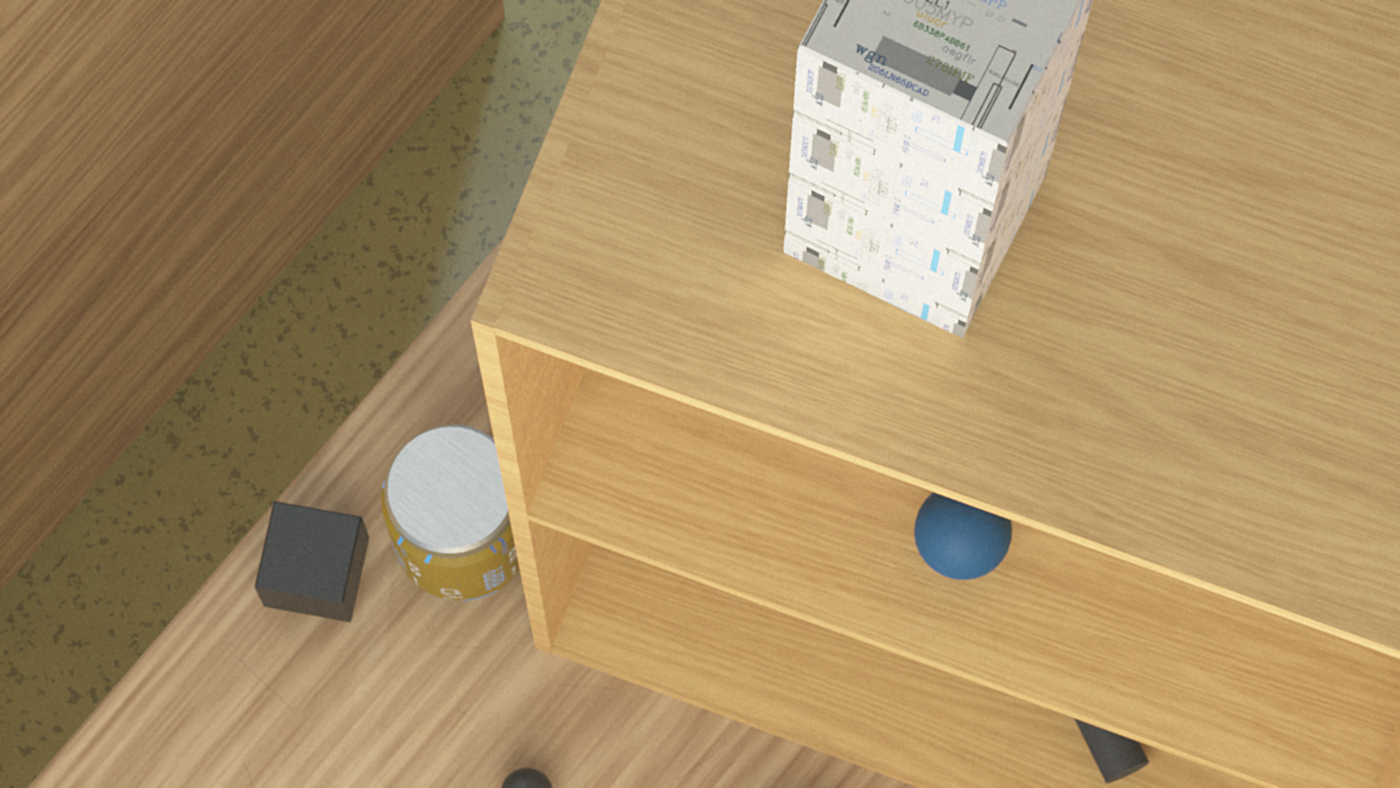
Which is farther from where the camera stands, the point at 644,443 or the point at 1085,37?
the point at 644,443

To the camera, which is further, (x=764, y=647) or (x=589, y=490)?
(x=764, y=647)

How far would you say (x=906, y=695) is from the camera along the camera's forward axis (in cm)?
189.6

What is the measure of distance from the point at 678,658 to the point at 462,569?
129 millimetres

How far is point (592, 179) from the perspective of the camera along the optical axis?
1.386 metres

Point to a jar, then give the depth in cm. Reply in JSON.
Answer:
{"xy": [450, 513], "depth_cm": 183.0}

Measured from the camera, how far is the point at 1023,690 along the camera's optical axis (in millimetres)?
1614

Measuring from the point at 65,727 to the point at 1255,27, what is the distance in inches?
63.31

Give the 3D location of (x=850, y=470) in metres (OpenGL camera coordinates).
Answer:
(0.067, -0.034, -1.642)

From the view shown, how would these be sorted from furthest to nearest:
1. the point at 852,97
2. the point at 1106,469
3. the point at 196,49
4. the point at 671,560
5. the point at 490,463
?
the point at 196,49 > the point at 490,463 > the point at 671,560 > the point at 1106,469 > the point at 852,97

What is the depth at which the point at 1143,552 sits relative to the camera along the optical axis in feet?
4.415

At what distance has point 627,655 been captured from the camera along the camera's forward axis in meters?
1.902

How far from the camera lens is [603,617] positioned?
1.908 metres

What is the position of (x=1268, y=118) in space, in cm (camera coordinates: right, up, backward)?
(21.4, 10.4, -139.3)

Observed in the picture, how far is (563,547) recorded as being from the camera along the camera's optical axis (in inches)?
71.01

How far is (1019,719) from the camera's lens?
6.210ft

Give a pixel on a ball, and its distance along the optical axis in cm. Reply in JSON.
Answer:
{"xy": [960, 537], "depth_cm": 159.1}

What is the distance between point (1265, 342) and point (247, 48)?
1.278 metres

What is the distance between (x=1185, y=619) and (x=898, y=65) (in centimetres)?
51.3
